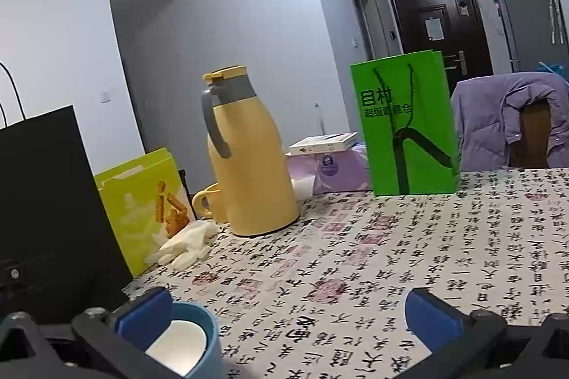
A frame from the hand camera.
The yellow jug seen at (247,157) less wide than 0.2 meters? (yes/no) yes
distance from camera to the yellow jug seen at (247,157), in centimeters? From the viewpoint of this photo, the yellow jug seen at (247,157) is 63.5 centimeters away.
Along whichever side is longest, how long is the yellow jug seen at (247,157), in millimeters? At full length, the yellow jug seen at (247,157) measures close to 319 millimeters.
